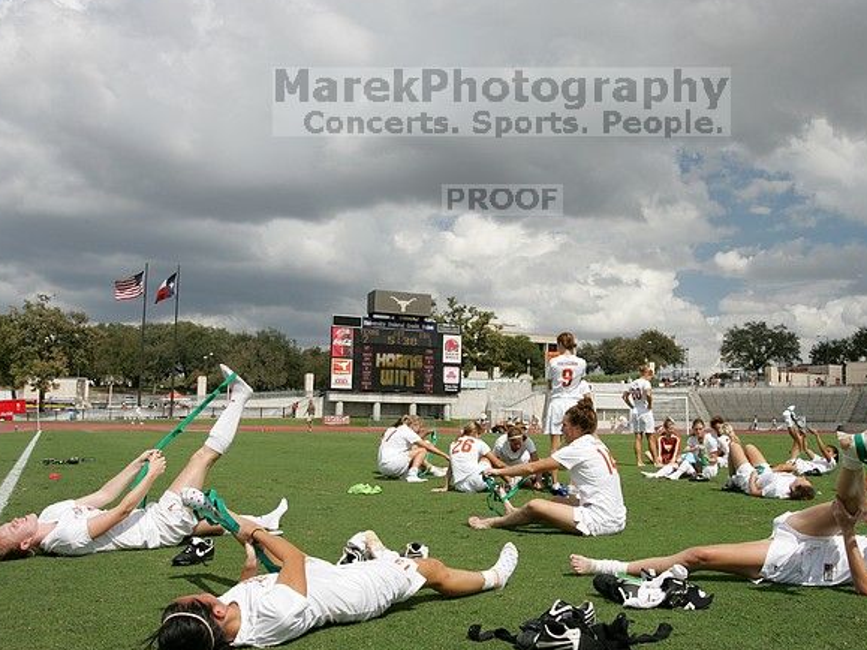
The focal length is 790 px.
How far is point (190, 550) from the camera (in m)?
6.184
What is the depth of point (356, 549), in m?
5.352
